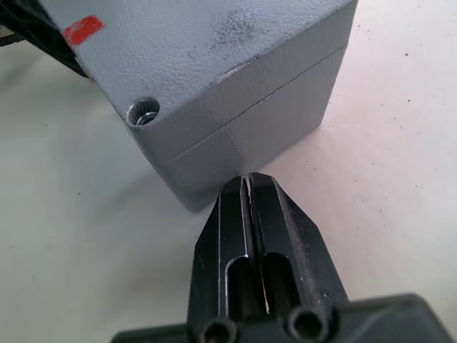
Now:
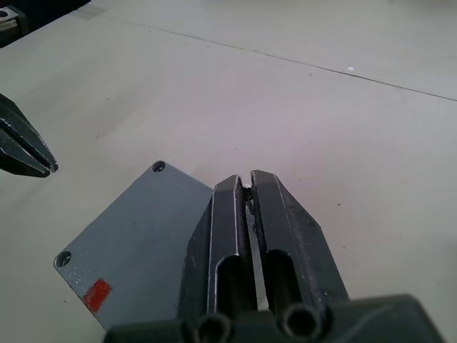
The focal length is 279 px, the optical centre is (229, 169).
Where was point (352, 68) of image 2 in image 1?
out of view
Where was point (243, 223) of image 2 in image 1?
on the gripper
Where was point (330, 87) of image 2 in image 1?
out of view
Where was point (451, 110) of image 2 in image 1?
out of view
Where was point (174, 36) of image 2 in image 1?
out of view
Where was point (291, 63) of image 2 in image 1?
out of view
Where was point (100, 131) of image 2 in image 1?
out of view
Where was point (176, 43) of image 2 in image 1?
out of view
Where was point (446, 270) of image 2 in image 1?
out of view
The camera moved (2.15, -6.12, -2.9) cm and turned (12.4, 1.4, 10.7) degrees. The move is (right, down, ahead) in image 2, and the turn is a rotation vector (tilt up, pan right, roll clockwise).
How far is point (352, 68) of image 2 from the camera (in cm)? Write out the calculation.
In image 1: out of view, so can't triangulate
Depth: about 26.7 cm
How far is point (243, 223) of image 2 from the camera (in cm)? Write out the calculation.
In image 1: it moves with the camera, so can't triangulate
Depth: about 7.3 cm
